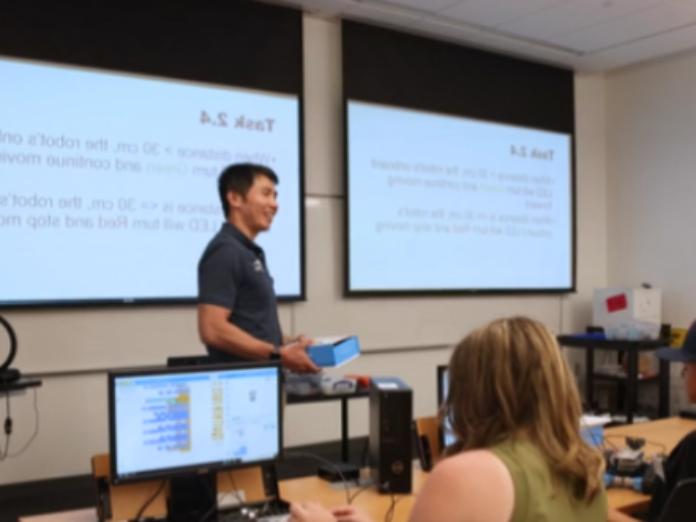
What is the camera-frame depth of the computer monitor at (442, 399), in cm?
254.8
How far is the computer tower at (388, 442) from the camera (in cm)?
224.2
